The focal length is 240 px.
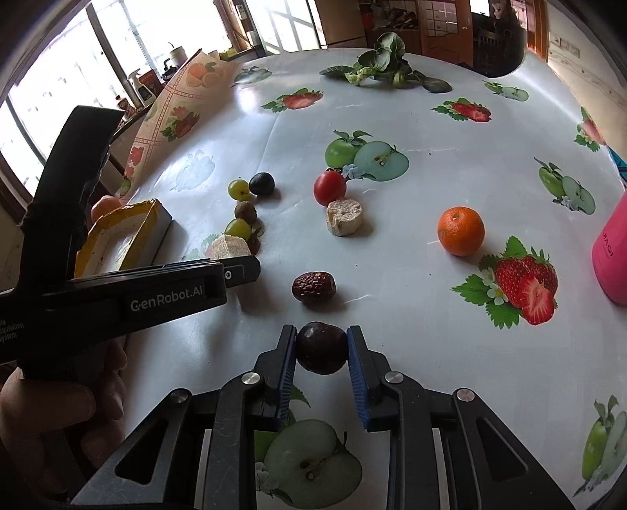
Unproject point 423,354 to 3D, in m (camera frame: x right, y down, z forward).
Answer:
(0.062, 0.051, 0.130)

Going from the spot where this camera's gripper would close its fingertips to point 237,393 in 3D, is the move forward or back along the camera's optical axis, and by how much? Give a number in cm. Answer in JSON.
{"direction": "back", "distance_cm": 6.3}

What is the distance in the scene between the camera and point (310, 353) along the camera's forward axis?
11.5 centimetres

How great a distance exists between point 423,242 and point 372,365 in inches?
4.77

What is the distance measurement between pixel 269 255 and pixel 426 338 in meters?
0.139

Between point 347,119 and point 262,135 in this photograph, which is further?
point 262,135

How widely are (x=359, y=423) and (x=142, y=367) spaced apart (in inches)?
7.85

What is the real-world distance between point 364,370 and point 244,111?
41.7 cm

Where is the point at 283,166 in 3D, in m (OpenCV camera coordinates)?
(-0.042, -0.120, 0.260)

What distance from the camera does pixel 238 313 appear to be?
18.0 centimetres

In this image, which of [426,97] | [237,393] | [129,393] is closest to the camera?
[237,393]

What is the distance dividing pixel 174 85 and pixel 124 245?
1.170ft

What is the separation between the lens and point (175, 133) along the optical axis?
1.230 ft

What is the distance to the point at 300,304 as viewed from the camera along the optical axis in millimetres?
171

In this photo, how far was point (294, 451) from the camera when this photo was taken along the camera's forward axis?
113 mm

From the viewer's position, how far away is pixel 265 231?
0.220 metres

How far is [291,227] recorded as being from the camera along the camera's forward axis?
0.215 meters

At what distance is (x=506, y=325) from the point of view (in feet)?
0.392

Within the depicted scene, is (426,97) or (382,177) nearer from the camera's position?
(382,177)

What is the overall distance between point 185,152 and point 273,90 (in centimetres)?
18.9

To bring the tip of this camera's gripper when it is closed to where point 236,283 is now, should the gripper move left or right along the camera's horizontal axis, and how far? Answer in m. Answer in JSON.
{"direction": "left", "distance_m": 0.055}

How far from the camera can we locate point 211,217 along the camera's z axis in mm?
253

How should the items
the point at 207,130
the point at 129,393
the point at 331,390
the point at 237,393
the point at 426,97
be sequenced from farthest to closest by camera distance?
the point at 207,130, the point at 426,97, the point at 129,393, the point at 331,390, the point at 237,393

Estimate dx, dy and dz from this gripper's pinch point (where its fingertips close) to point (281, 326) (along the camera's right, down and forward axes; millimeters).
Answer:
(-28, 4, 36)

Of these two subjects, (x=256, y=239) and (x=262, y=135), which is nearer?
(x=256, y=239)

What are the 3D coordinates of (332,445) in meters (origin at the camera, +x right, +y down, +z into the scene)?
(0.008, 0.101, 0.112)

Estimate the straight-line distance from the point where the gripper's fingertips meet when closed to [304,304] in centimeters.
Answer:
4.5
